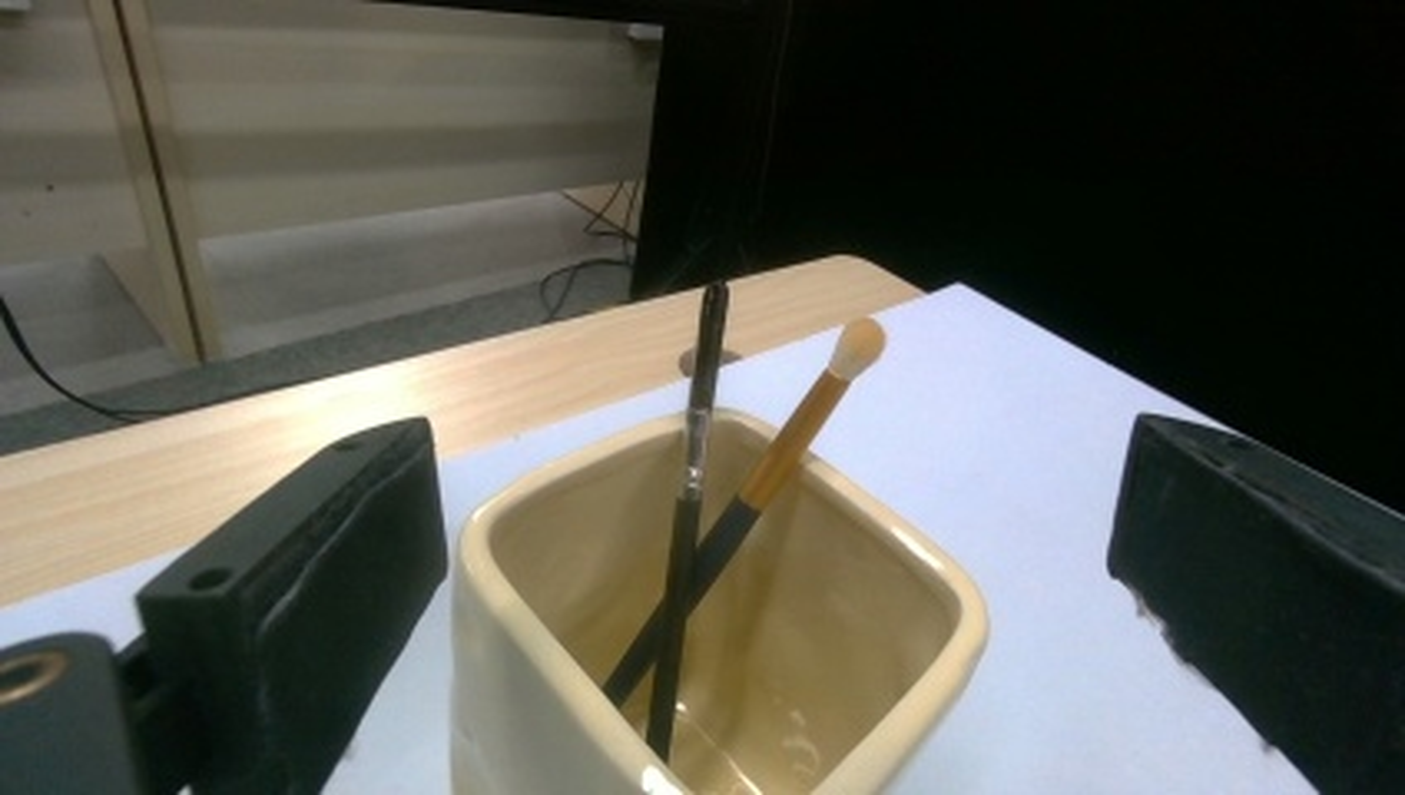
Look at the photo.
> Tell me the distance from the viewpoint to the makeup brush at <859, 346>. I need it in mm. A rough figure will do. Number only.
156
